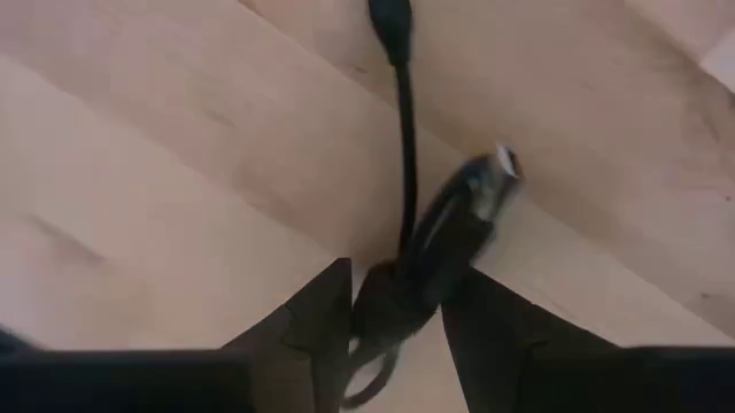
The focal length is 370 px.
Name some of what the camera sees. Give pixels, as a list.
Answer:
- black USB cable [441,235]

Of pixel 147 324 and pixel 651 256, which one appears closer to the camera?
pixel 651 256

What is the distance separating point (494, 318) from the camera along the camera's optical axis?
0.073 meters

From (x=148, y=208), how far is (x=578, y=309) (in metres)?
0.139

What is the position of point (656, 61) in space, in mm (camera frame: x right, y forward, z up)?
(68, 86, 34)

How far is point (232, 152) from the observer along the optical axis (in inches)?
4.26

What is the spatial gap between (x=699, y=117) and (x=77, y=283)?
19.9 centimetres

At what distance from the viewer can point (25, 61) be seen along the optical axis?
10.5cm

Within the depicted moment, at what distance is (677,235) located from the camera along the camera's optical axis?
0.331ft

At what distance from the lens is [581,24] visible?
0.085 meters

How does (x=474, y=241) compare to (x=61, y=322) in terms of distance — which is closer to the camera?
(x=474, y=241)

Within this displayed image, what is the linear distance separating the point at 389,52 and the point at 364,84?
10 mm

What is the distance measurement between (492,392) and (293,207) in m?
0.071

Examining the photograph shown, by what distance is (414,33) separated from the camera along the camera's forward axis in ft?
0.296

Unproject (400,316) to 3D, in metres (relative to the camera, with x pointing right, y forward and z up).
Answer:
(0.009, 0.096, -0.028)

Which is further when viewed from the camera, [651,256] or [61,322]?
[61,322]

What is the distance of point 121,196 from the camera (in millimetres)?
119

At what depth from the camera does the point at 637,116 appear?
91 mm
